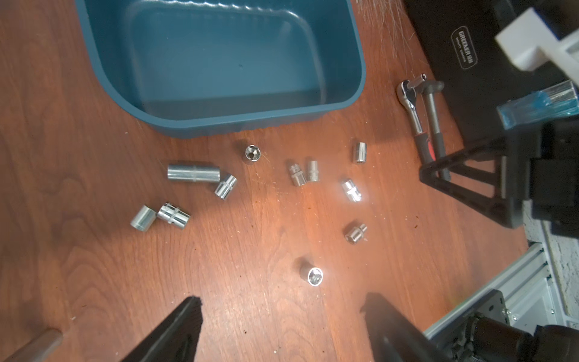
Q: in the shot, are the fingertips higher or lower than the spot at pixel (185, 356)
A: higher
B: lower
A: A: higher
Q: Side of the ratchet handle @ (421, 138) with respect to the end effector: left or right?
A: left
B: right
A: B: right
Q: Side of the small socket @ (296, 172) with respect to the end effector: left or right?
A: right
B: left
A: A: right
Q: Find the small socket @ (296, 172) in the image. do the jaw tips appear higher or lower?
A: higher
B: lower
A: B: lower
